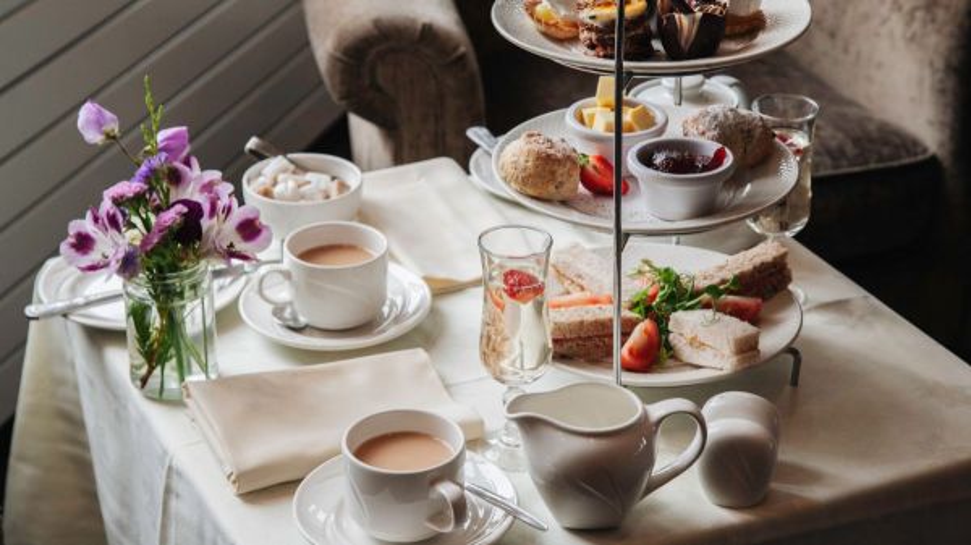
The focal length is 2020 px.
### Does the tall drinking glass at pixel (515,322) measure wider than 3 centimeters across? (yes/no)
Yes

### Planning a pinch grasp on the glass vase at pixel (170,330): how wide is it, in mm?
67 millimeters

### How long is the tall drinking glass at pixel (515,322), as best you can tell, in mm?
177 millimeters

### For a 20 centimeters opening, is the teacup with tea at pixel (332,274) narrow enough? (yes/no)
Yes

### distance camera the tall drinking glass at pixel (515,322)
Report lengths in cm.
146.8 centimeters

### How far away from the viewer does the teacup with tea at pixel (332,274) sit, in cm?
159.7 centimeters

